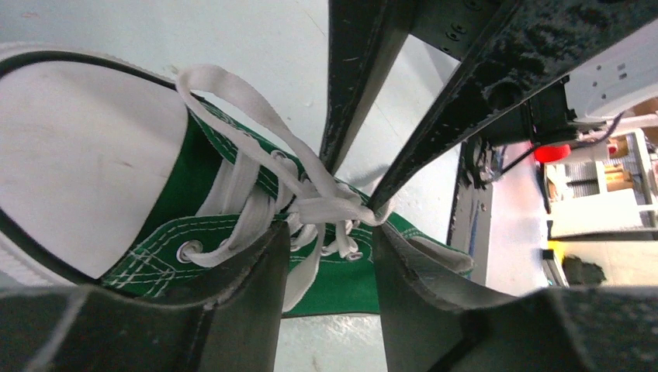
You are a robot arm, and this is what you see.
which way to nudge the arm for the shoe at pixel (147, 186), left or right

Hmm, left.

